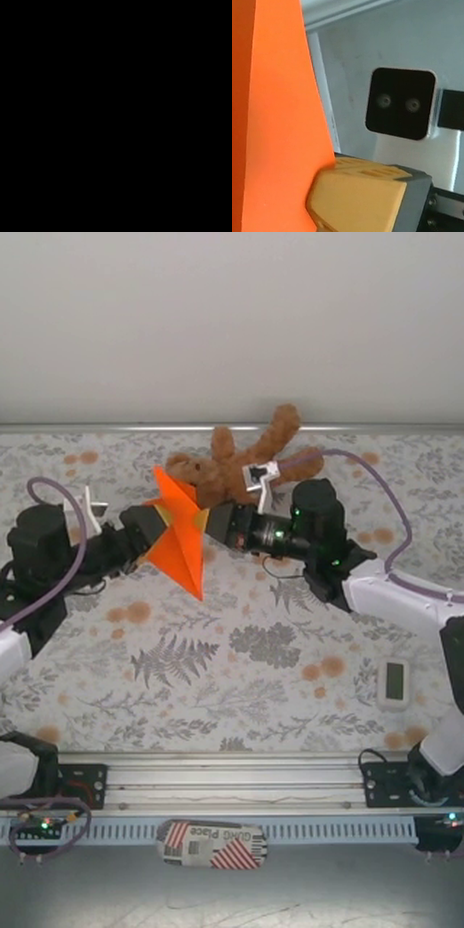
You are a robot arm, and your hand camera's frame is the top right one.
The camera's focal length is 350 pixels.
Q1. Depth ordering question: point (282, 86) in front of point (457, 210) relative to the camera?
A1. Yes.

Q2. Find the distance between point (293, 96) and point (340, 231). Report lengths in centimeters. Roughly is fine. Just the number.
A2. 6

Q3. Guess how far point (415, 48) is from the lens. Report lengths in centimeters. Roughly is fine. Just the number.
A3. 86

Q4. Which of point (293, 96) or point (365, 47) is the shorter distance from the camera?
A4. point (293, 96)

